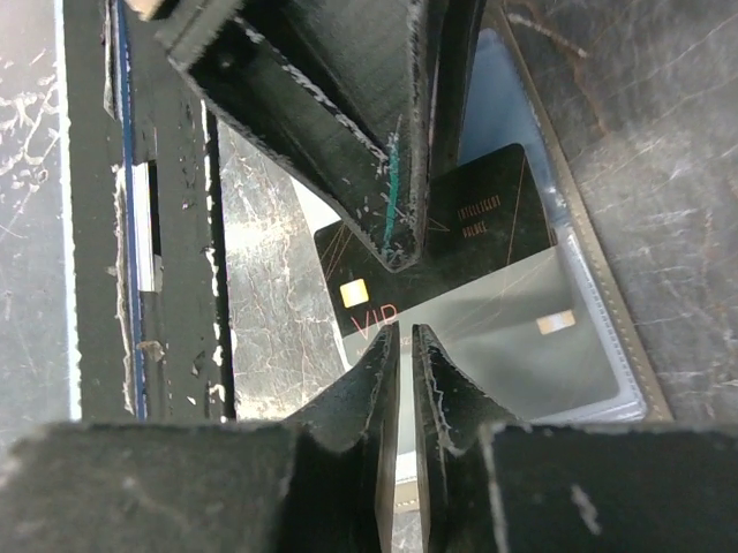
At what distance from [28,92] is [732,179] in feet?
1.30

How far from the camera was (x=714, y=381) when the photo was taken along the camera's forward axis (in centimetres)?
13.4

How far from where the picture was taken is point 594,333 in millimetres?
148

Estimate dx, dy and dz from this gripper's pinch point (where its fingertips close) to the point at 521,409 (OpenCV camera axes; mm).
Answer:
(37, 25, 4)

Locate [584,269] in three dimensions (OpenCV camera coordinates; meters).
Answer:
(0.068, -0.002, 0.152)

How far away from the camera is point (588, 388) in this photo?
145 mm

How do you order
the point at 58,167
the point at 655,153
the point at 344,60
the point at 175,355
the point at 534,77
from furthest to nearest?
1. the point at 58,167
2. the point at 175,355
3. the point at 534,77
4. the point at 655,153
5. the point at 344,60

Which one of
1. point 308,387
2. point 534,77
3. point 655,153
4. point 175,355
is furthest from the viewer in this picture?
point 175,355

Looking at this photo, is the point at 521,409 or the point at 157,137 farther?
the point at 157,137

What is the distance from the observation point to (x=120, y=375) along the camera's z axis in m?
0.28

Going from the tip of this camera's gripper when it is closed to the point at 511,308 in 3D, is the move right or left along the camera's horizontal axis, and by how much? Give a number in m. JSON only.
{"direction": "right", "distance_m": 0.035}

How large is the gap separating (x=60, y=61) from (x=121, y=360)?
19.1 cm

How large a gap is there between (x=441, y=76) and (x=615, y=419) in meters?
0.11

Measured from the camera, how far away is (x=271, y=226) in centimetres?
22.8

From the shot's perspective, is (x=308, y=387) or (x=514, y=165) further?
(x=308, y=387)

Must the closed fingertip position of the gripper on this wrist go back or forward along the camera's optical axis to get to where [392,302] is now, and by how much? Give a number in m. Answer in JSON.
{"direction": "forward", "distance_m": 0.028}

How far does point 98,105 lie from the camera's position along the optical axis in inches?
11.74

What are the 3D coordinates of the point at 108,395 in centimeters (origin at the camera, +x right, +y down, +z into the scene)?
(-14.1, 6.5, 28.4)

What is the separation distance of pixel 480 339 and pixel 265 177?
0.415 ft

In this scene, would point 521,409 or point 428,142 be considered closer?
point 428,142

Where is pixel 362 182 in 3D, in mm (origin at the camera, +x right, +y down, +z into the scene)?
(-1, -26, 139)

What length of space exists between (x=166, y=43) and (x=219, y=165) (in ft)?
0.42

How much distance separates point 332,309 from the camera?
0.21m

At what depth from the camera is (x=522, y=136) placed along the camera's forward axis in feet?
0.52

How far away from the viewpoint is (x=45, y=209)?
325 mm

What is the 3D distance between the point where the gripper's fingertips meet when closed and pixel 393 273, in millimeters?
36

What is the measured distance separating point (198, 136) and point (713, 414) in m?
0.25
